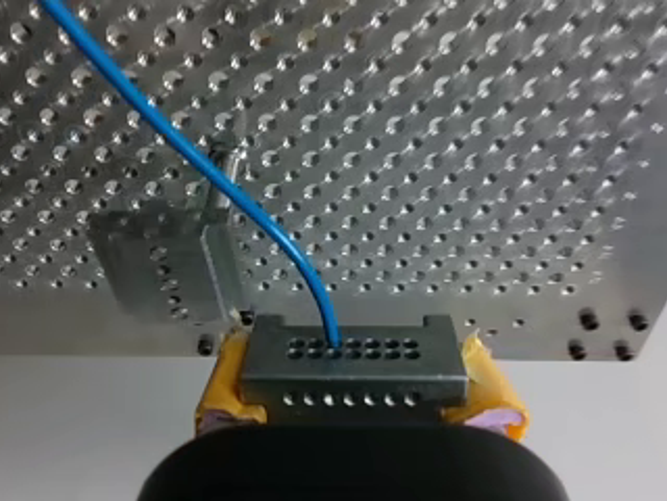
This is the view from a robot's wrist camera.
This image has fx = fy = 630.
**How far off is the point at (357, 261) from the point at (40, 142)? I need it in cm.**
Around 17.2 centimetres.

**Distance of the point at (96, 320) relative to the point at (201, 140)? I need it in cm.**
Around 15.4 centimetres, point to point.

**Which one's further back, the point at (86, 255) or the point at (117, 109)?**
the point at (86, 255)

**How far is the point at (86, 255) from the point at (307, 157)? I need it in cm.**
My estimate is 14.2 centimetres.

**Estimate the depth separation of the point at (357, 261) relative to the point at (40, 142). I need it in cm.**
The point at (357, 261) is farther by 5.0 centimetres.

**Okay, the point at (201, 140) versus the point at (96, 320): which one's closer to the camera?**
The point at (201, 140) sits closer.

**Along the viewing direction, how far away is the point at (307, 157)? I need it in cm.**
Roughly 31.3 centimetres from the viewpoint.

